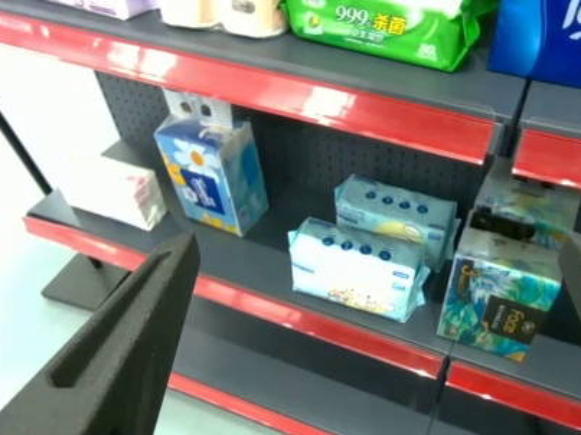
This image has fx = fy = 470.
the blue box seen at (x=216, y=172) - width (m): 0.16
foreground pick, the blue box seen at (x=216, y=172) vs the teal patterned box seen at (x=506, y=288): teal patterned box
